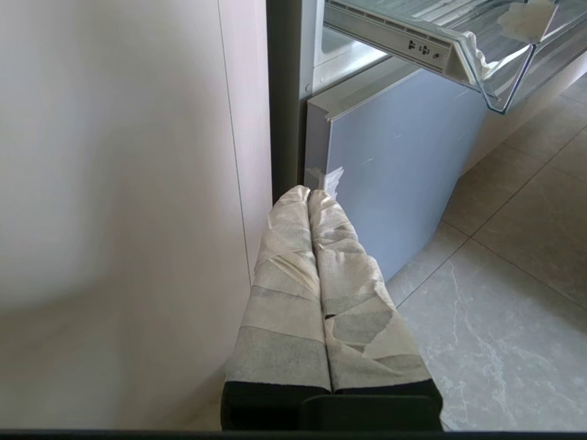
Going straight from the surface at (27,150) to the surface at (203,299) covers 0.427 m.
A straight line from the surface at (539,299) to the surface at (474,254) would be 0.225 m long.
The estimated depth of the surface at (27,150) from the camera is 0.358 m.
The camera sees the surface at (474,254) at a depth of 1.368 m.
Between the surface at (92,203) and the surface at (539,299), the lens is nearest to the surface at (92,203).
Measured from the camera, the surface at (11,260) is 0.407 m away.
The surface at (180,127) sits 0.471 m from the camera.
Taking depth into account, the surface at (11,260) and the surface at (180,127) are 0.233 m apart.
